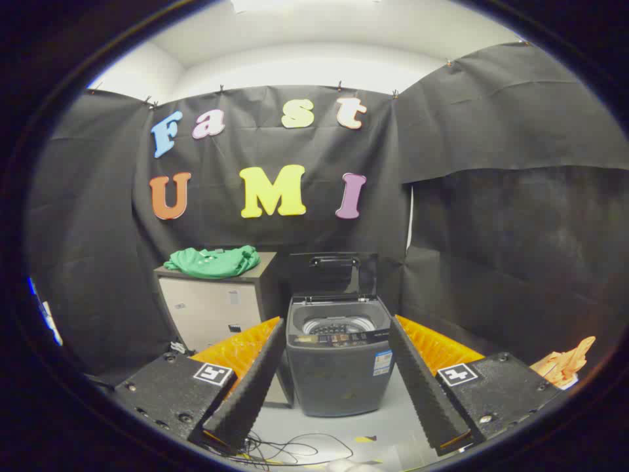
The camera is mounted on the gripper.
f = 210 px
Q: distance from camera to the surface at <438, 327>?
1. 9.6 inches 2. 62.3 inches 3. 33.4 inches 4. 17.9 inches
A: 3
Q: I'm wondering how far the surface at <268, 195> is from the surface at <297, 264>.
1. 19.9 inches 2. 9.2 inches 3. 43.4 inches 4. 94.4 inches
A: 1
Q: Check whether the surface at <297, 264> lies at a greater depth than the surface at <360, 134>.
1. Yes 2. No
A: 2
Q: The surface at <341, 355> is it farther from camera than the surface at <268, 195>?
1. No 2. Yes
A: 1
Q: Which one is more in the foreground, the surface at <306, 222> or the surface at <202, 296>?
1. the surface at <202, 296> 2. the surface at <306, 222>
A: 1
